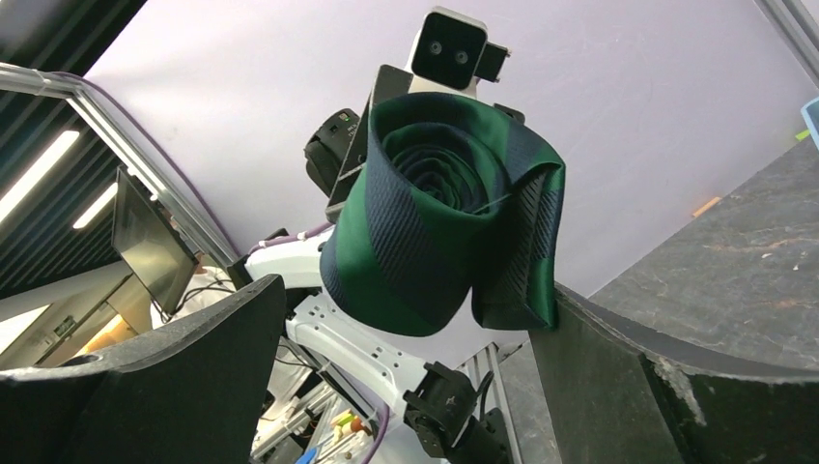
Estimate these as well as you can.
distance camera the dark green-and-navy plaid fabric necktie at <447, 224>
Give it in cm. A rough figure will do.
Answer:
12 cm
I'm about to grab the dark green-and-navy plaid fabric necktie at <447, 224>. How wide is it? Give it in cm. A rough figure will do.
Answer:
7 cm
